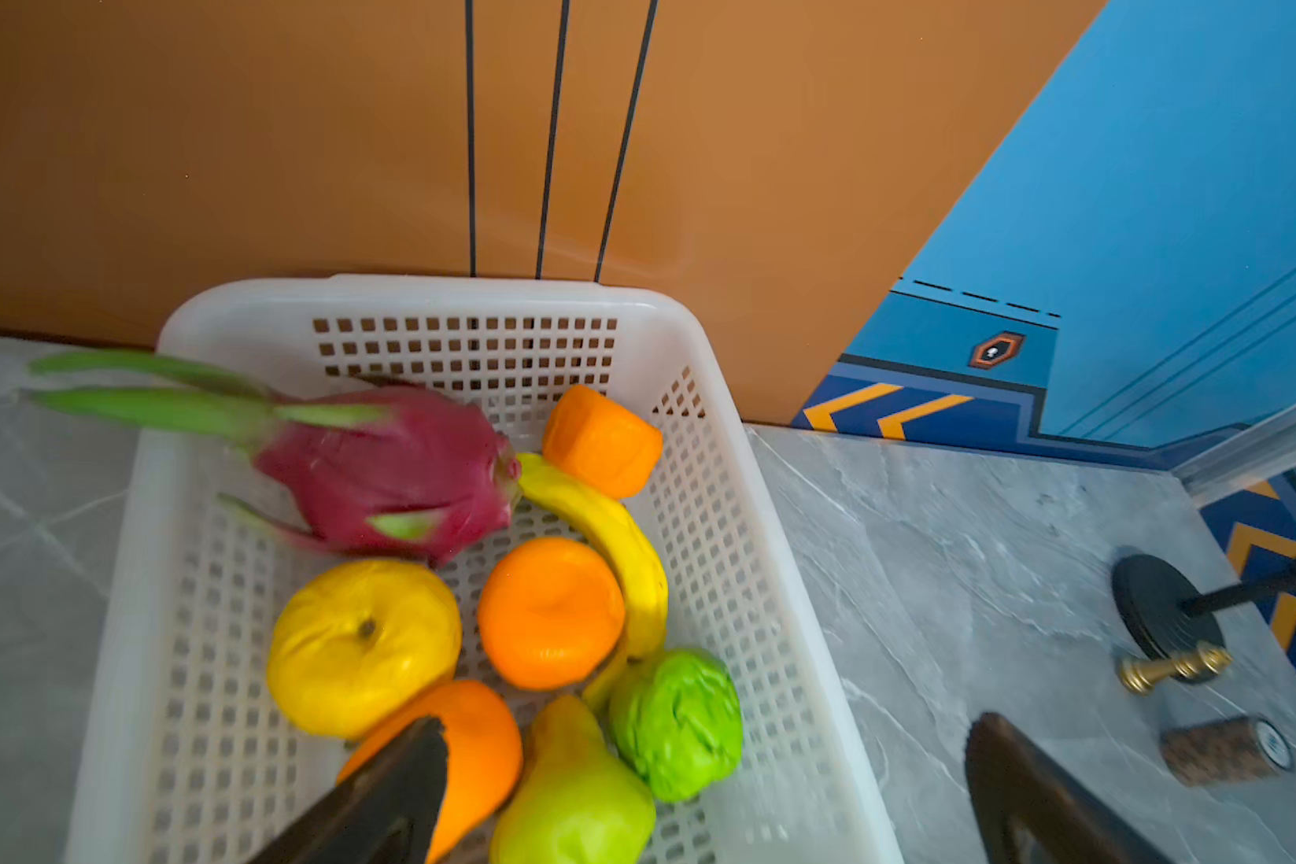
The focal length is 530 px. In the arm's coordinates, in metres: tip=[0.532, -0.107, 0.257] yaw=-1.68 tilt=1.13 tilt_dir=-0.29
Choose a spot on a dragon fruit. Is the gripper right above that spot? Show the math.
Dragon fruit: at (398, 470)
Where the gripper would land: (572, 807)
Offset right in the image ~ -0.102 m
Offset up in the image ~ 0.123 m
Image right, in the arm's axes = (cos(yaw), sin(yaw)) = (cos(-1.68), sin(-1.68)) = (-0.109, -0.994)
Image up, in the arm's axes = (-sin(yaw), cos(yaw)) = (0.994, -0.109)
Move = offset right * image right + offset up * image up = -0.102 * (-0.109, -0.994) + 0.123 * (0.994, -0.109) = (0.133, 0.088) m
Target = tip + move = (0.532, -0.107) + (0.133, 0.088) = (0.665, -0.019) m
Length of the move = sqrt(0.133**2 + 0.088**2) = 0.159 m
Lined up (within 0.02 m)? 0.159 >= 0.02, so no
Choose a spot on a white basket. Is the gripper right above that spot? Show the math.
White basket: at (430, 297)
Where the gripper would land: (572, 807)
Offset right in the image ~ -0.113 m
Offset up in the image ~ 0.212 m
Image right, in the arm's axes = (cos(yaw), sin(yaw)) = (cos(-1.68), sin(-1.68)) = (-0.109, -0.994)
Image up, in the arm's axes = (-sin(yaw), cos(yaw)) = (0.994, -0.109)
Move = offset right * image right + offset up * image up = -0.113 * (-0.109, -0.994) + 0.212 * (0.994, -0.109) = (0.223, 0.089) m
Target = tip + move = (0.532, -0.107) + (0.223, 0.089) = (0.755, -0.018) m
Length of the move = sqrt(0.223**2 + 0.089**2) = 0.240 m
Lined up (within 0.02 m)? 0.240 >= 0.02, so no
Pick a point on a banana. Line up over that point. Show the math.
Banana: at (618, 545)
Where the gripper would land: (572, 807)
Offset right in the image ~ 0.013 m
Offset up in the image ~ 0.128 m
Image right, in the arm's axes = (cos(yaw), sin(yaw)) = (cos(-1.68), sin(-1.68)) = (-0.109, -0.994)
Image up, in the arm's axes = (-sin(yaw), cos(yaw)) = (0.994, -0.109)
Move = offset right * image right + offset up * image up = 0.013 * (-0.109, -0.994) + 0.128 * (0.994, -0.109) = (0.126, -0.027) m
Target = tip + move = (0.532, -0.107) + (0.126, -0.027) = (0.658, -0.134) m
Length of the move = sqrt(0.126**2 + (-0.027)**2) = 0.129 m
Lined up to begin with (within 0.02 m)? 0.129 >= 0.02, so no
